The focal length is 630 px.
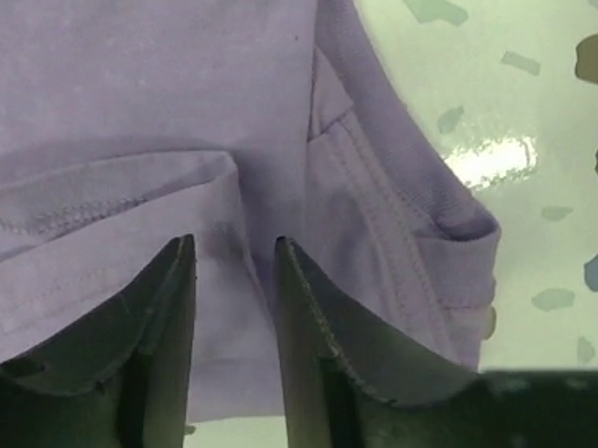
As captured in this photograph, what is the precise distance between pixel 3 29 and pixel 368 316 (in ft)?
0.437

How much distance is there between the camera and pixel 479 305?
179 mm

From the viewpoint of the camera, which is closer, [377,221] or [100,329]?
[100,329]

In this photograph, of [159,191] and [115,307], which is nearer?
[115,307]

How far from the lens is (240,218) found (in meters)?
0.169

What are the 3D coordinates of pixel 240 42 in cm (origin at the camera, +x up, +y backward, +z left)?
(4.8, -16.0, 1.5)

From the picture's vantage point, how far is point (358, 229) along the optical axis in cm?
17.2

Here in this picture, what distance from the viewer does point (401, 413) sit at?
0.046 metres

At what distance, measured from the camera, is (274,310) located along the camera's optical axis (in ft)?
0.586

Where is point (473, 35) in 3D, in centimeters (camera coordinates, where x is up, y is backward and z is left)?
(5.0, -16.8, -4.6)

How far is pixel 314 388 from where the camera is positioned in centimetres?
7.8

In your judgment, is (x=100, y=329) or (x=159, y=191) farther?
(x=159, y=191)

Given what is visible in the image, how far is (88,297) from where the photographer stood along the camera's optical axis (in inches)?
7.03

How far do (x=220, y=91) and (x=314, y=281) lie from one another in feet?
0.239

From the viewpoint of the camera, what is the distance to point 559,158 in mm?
178

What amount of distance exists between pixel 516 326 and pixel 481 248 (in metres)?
0.035

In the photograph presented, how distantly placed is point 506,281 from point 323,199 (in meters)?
0.061

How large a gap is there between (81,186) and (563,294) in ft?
0.463

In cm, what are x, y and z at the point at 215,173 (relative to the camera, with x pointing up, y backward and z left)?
(1.4, -16.7, 2.3)

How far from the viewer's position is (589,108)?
17.4 cm
